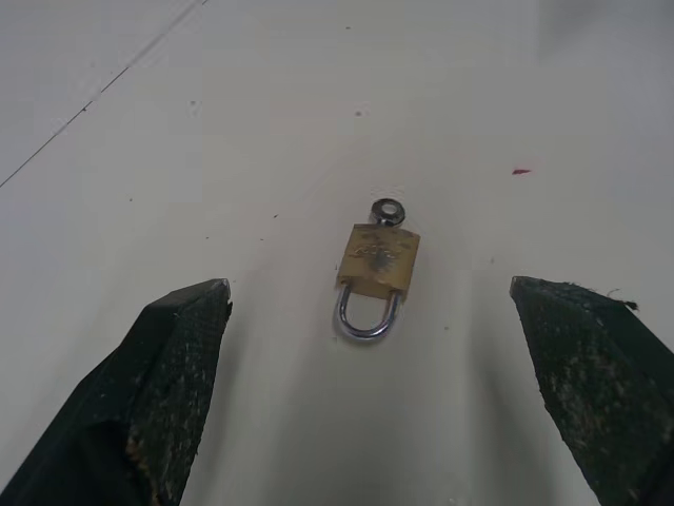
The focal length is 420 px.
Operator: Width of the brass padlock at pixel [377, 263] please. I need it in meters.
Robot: about 0.022 m
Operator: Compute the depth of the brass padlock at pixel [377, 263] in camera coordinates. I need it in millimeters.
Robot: about 130 mm
